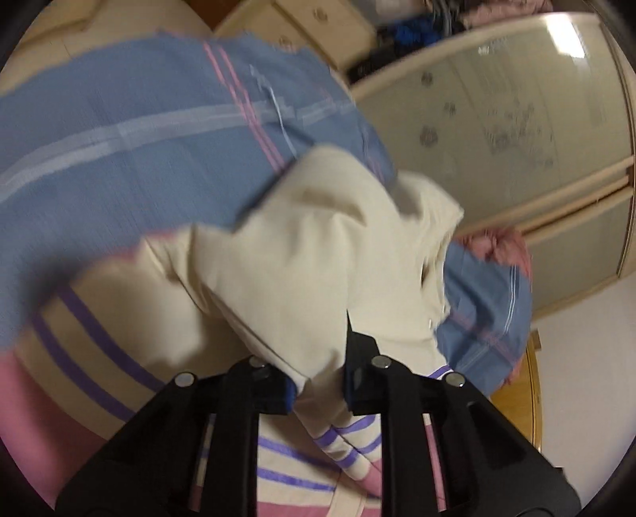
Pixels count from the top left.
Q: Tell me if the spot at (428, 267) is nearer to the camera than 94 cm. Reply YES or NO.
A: YES
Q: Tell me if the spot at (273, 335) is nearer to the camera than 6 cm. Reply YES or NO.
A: NO
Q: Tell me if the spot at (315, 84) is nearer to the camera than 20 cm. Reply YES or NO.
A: NO
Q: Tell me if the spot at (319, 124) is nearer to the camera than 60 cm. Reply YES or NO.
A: YES
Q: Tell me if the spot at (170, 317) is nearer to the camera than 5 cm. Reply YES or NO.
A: NO
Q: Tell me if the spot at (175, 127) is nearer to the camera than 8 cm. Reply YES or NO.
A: NO
